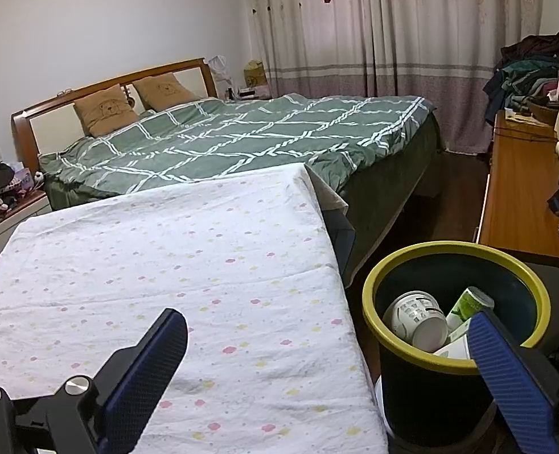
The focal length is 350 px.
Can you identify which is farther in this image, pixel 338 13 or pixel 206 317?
pixel 338 13

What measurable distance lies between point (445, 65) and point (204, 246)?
2797mm

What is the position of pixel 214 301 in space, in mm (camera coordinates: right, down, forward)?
(-69, 77, 357)

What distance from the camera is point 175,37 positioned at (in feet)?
9.092

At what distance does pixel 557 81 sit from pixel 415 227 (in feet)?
4.102

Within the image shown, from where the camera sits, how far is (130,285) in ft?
1.330

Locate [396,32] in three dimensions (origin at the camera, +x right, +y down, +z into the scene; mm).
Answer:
(957, -1673, 2545)

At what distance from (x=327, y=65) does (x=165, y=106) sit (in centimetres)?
153.9

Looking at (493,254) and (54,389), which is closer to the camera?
(54,389)

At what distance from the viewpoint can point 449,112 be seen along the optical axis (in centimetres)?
256.8

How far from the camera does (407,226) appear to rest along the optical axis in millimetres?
1922

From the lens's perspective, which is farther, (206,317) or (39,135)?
(39,135)

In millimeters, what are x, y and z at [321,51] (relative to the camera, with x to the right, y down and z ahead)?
(363, -1662, 3007)

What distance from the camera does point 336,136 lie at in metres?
1.465

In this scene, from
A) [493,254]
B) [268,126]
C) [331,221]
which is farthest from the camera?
[268,126]

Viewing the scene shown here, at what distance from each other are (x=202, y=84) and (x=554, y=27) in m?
3.157

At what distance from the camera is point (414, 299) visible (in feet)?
1.381

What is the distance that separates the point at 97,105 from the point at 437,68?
2695 mm

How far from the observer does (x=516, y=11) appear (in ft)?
6.281

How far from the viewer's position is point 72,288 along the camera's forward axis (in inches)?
16.37

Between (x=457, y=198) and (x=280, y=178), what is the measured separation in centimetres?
191.7

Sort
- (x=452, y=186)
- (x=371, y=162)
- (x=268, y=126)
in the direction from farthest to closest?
(x=452, y=186), (x=268, y=126), (x=371, y=162)

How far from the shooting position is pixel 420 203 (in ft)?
6.989
